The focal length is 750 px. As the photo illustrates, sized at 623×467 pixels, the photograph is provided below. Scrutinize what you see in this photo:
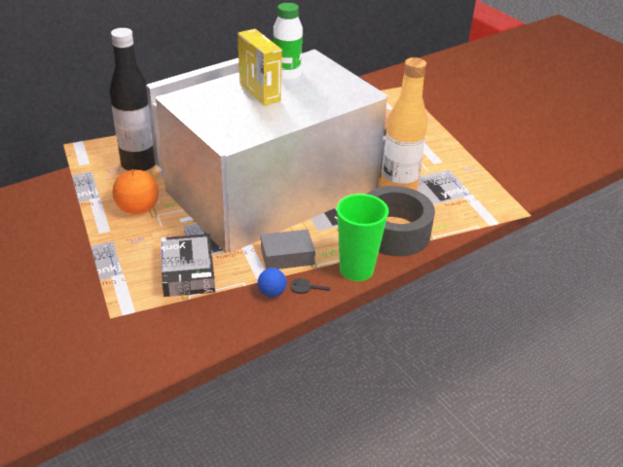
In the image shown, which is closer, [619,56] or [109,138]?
[109,138]

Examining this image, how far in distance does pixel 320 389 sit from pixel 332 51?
2.940 feet

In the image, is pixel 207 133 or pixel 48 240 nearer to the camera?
pixel 207 133

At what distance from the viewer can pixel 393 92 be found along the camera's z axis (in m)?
1.479

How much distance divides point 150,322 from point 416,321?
4.558 ft

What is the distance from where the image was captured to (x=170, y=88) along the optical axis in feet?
3.830

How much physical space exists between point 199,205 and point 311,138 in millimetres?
196

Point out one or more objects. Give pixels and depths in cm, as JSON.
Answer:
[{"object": "bottle", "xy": [406, 130], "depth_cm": 111.5}]

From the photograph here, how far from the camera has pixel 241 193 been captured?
1042 mm

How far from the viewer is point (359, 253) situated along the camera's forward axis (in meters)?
1.019

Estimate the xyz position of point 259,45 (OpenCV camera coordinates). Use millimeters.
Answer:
(-73, -263, 1055)

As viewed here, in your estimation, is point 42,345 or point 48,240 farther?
point 48,240

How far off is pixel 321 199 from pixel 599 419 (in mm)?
1259

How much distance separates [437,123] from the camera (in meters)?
1.397

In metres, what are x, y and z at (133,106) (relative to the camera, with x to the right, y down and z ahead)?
(-0.275, -0.196, 1.166)

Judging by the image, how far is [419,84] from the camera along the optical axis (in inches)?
42.70

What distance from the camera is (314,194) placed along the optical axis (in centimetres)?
113.9

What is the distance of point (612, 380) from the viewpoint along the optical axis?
211.2 centimetres
